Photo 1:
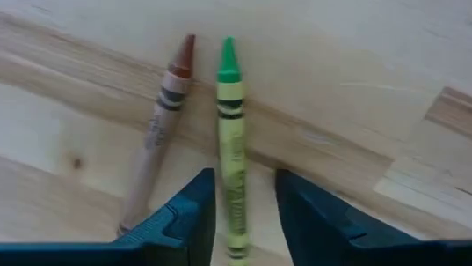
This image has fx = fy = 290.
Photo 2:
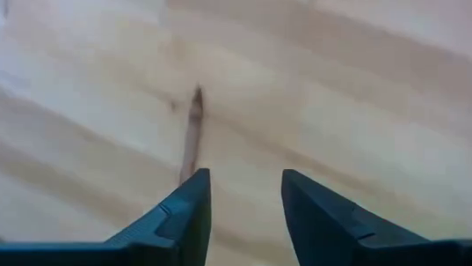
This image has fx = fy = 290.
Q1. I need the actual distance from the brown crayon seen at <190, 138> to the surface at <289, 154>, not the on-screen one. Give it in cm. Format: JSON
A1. {"estimate_cm": 7.2}

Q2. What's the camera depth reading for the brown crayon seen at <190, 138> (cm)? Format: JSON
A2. {"estimate_cm": 20.9}

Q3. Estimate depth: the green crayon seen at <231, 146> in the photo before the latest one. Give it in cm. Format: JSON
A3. {"estimate_cm": 10.2}

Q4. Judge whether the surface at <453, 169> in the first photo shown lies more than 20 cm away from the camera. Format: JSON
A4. {"estimate": false}

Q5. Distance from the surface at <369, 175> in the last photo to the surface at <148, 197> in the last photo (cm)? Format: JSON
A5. {"estimate_cm": 16.4}

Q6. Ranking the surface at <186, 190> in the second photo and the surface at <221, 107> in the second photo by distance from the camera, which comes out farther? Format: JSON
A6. {"estimate": "surface at <221, 107> in the second photo"}

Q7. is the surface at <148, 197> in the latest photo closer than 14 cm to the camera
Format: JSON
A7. {"estimate": false}

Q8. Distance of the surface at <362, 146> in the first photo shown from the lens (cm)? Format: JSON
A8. {"estimate_cm": 10.4}

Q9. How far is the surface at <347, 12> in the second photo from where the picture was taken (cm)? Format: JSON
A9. {"estimate_cm": 17.5}

